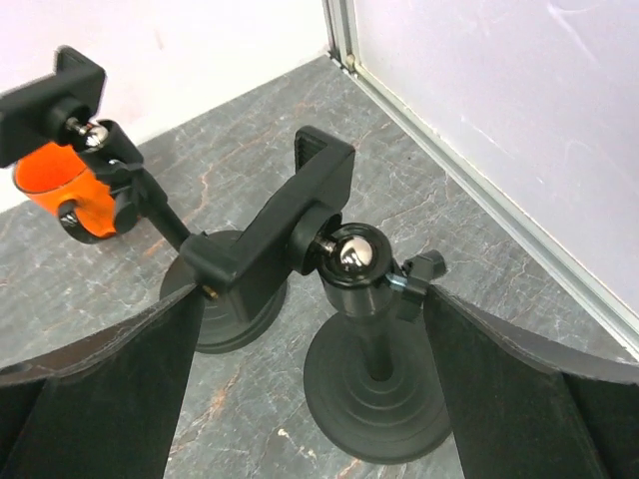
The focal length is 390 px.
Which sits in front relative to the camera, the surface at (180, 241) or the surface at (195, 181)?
The surface at (180, 241).
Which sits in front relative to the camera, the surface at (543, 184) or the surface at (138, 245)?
The surface at (543, 184).
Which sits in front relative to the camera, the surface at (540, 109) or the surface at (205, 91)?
The surface at (540, 109).
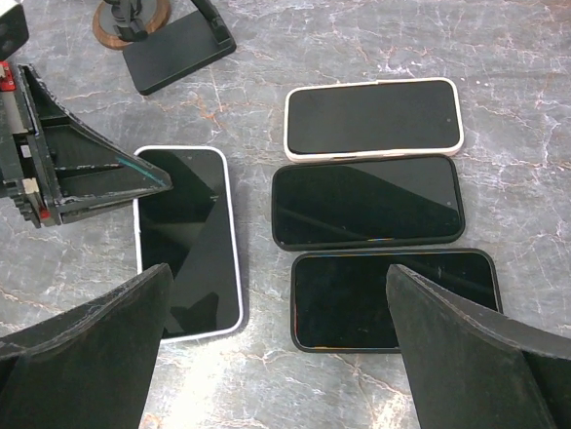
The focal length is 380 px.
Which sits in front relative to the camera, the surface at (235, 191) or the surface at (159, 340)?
The surface at (159, 340).
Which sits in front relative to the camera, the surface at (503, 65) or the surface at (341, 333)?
The surface at (341, 333).
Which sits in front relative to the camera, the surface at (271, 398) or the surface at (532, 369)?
The surface at (532, 369).
